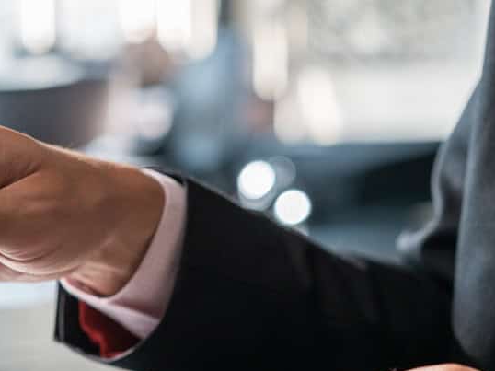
Tell me the distance between the camera and the pink shirt cuff at pixel (x=151, y=271). Report lengths in m. Roughly is fine.
=> 0.93m.
I'd like to know the width of the pink shirt cuff at pixel (x=151, y=271). Report lengths in m. Roughly is fine.
=> 0.07m.
Where along the depth axis is the dark suit sleeve at pixel (x=293, y=304), counting from the camera in m? Roughly is fine.
=> 0.97m.
